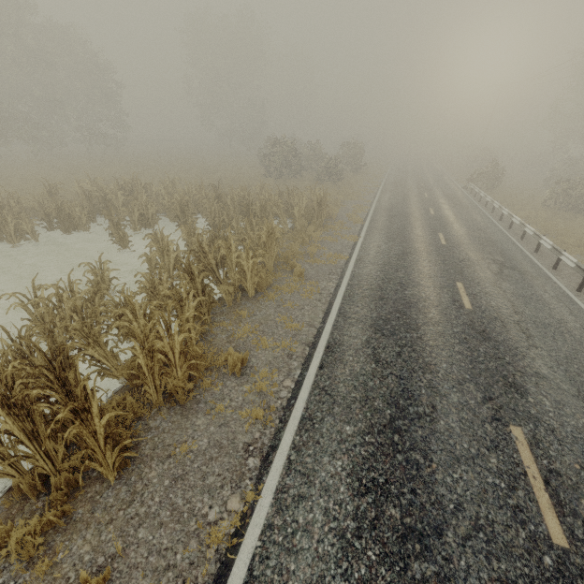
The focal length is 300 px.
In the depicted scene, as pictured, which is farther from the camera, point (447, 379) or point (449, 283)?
point (449, 283)

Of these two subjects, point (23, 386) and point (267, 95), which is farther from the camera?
point (267, 95)

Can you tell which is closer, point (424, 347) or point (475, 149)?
point (424, 347)

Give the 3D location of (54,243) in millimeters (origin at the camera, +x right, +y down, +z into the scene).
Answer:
(-10482, -2131, 13203)

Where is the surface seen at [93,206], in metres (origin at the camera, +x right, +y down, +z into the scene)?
(-9.79, -4.22, 14.71)

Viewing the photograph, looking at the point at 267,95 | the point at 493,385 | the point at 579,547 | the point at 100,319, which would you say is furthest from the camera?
the point at 267,95

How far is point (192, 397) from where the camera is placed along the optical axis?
5695mm

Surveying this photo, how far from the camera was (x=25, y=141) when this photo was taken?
982 inches

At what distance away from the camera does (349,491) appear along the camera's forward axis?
13.7 feet

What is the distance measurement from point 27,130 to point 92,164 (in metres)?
4.88

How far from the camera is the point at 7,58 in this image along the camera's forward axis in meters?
23.3

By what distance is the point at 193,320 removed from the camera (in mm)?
6635

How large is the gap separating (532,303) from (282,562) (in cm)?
979

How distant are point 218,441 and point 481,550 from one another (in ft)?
12.4

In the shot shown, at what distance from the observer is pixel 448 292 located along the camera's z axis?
9.42 metres

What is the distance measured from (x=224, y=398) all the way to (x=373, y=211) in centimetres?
1624

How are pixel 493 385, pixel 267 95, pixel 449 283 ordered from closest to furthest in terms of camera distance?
pixel 493 385 → pixel 449 283 → pixel 267 95

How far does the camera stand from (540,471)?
451cm

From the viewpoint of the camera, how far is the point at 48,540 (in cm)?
369
